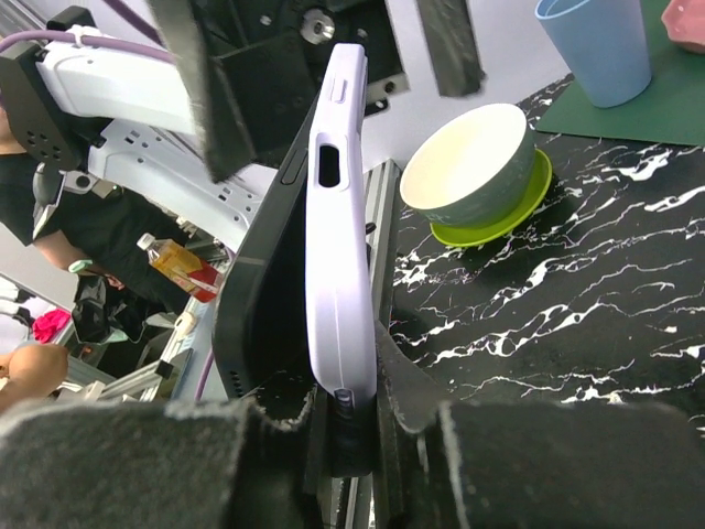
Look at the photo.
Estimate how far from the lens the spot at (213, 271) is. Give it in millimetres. Approx. 908 millimetres.
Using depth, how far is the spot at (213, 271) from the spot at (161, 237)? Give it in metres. Approx. 0.795 metres.
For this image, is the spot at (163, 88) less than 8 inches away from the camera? No.
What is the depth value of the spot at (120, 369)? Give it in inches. Approx. 99.8 inches.
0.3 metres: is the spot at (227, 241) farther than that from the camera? Yes.
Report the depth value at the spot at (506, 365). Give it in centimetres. Approx. 37.0 centimetres.
